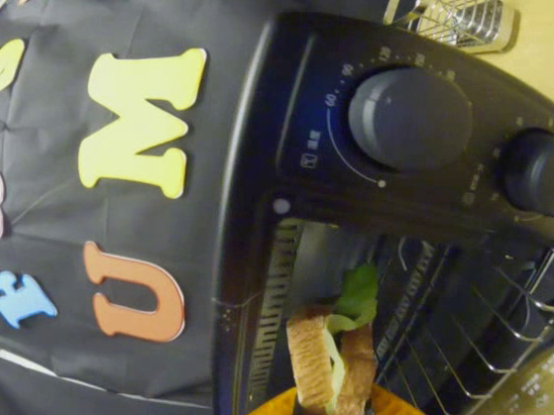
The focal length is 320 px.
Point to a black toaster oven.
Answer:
(423, 140)

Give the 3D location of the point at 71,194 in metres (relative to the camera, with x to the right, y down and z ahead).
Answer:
(-0.514, -0.065, 0.672)

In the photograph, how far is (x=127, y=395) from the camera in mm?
766

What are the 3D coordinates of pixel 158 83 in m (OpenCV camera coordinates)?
(-0.261, -0.311, 0.596)

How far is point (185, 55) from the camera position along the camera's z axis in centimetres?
57.5

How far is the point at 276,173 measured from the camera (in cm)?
10.0

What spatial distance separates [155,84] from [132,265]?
46.8 cm

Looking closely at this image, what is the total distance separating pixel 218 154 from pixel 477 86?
0.571m

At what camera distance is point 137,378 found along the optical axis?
0.744 meters

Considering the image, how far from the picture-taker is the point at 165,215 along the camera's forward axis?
665mm

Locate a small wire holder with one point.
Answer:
(457, 10)

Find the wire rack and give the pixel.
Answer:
[472, 337]

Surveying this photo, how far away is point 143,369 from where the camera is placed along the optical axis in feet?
2.424

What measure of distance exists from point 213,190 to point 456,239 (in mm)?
572

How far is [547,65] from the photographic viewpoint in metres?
0.152

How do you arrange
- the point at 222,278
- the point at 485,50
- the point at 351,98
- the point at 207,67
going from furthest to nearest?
the point at 207,67
the point at 485,50
the point at 222,278
the point at 351,98

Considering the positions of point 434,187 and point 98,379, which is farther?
point 98,379

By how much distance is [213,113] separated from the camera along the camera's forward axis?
60.4 cm

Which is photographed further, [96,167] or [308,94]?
[96,167]

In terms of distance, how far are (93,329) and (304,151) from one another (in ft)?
3.014
